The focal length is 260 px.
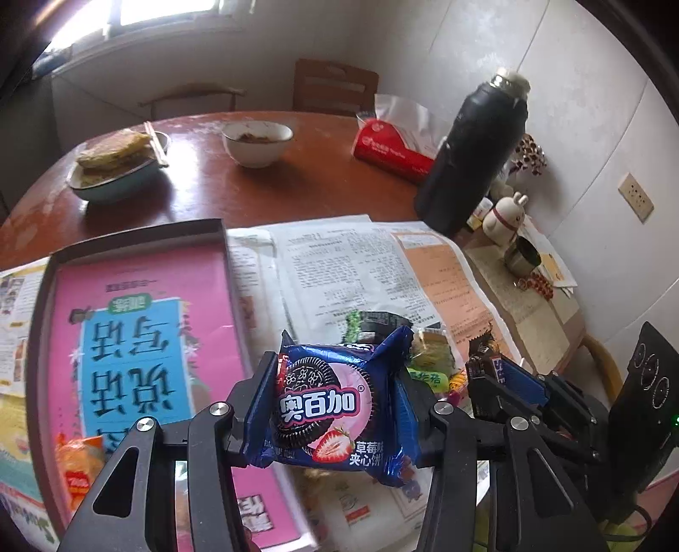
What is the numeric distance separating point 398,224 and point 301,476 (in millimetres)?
350

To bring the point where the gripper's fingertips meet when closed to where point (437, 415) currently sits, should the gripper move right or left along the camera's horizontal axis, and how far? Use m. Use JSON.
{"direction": "right", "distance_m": 0.033}

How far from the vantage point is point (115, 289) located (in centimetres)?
19.4

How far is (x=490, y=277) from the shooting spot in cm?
37.9

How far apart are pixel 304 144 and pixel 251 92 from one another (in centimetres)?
81.2

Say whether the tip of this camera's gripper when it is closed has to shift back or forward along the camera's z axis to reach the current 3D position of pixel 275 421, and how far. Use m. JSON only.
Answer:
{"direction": "back", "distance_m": 0.040}

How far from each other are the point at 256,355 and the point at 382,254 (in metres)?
0.197

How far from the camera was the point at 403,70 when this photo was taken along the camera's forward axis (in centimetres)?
81.3

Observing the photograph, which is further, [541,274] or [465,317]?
[541,274]

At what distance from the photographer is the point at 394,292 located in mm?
299

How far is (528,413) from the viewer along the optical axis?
10.9 centimetres

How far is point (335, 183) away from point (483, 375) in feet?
1.203

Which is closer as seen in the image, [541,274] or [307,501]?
[307,501]

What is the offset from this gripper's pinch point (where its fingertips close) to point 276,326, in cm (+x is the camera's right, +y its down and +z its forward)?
(-5.4, -0.2, 10.8)

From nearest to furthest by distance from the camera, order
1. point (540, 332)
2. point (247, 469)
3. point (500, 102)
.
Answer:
point (247, 469)
point (500, 102)
point (540, 332)

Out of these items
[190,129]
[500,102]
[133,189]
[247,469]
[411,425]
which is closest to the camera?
[411,425]

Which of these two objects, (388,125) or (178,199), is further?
(388,125)

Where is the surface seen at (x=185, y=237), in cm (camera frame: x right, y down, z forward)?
(-15.7, -5.6, 24.0)

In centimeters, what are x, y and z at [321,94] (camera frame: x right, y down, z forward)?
(-6.0, -87.3, 92.7)

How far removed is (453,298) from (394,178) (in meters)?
0.282

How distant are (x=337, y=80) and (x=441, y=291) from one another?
3.690 feet

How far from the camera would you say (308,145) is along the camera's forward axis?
0.477 meters

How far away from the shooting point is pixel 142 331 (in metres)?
0.185

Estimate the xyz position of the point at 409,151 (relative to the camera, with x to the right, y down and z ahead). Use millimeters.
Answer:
(146, -271, 447)

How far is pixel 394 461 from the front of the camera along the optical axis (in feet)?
0.268

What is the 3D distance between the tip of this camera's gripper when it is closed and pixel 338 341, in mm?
117

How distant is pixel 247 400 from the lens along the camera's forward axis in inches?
3.19
